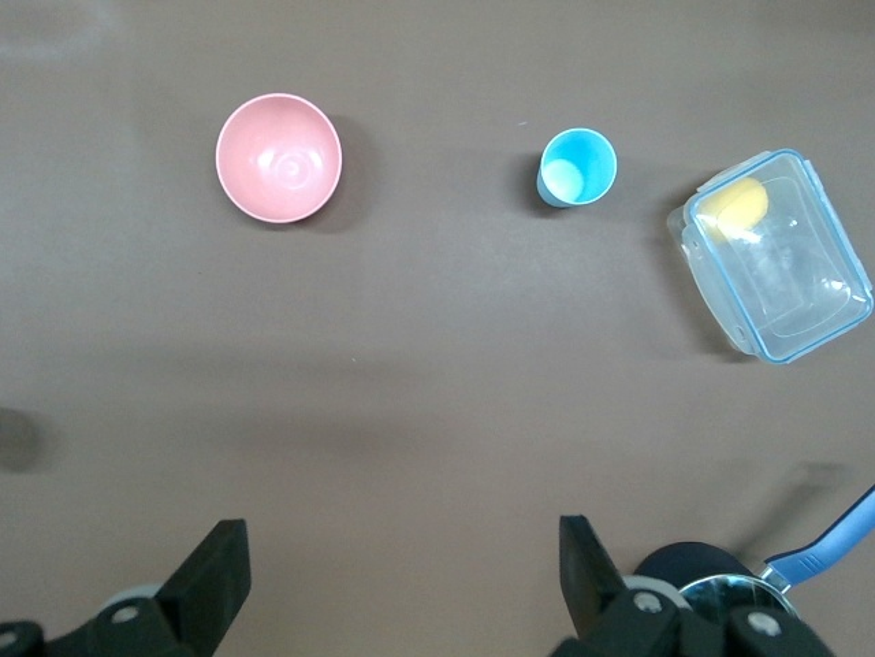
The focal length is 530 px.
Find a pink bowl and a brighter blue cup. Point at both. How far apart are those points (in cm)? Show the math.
Pink bowl: at (278, 149), depth ≈ 58.8 cm
Brighter blue cup: at (579, 160), depth ≈ 58.8 cm
Offset across the image ≈ 33.6 cm
Depth offset = 58.8 − 58.8 = 0.0 cm
Distance = √(offset across the image² + depth offset²) = √(33.6² + 0.0²) = 33.6 cm
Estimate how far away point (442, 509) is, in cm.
63.8
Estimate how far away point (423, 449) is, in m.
0.631
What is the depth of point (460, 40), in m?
0.595
